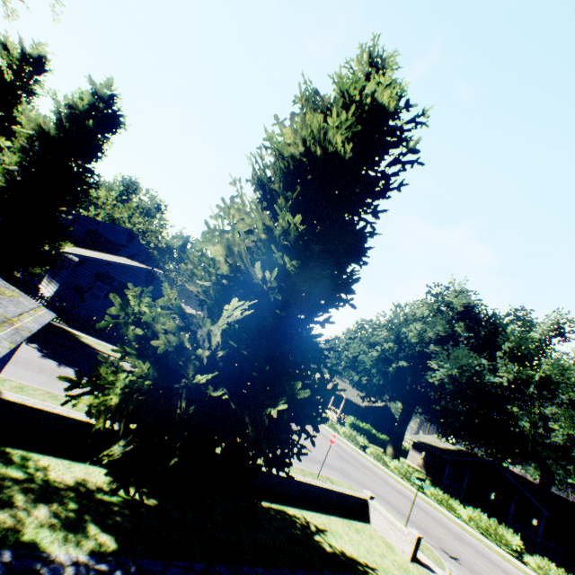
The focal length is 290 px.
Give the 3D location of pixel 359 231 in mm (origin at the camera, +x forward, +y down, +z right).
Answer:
(8672, -1694, 2182)

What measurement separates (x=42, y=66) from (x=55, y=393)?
153 feet

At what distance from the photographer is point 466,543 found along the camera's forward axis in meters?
18.0

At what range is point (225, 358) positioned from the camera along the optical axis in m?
7.55

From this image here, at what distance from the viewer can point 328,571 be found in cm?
810

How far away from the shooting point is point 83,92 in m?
19.5

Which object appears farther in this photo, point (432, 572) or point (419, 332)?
point (419, 332)

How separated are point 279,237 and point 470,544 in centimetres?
2333

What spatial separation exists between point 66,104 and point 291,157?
1962 centimetres

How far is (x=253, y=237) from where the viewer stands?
947 cm

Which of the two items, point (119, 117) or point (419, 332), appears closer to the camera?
point (119, 117)

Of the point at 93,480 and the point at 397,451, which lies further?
the point at 397,451

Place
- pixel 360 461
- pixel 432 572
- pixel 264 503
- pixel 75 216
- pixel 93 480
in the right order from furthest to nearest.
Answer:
pixel 75 216 → pixel 360 461 → pixel 432 572 → pixel 264 503 → pixel 93 480

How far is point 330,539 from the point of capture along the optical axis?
9.90 meters

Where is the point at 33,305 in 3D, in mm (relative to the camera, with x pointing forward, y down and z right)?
(4324, 277, -3817)

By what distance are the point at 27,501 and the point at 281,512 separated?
7553mm

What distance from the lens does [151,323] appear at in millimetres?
7438

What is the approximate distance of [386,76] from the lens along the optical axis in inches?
344

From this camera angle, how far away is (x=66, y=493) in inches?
242

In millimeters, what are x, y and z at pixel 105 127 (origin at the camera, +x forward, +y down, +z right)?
(20578, -11479, -13022)

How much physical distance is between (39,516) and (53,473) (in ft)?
4.52

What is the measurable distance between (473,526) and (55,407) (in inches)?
1173

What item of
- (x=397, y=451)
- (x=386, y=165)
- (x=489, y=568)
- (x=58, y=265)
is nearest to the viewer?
(x=386, y=165)
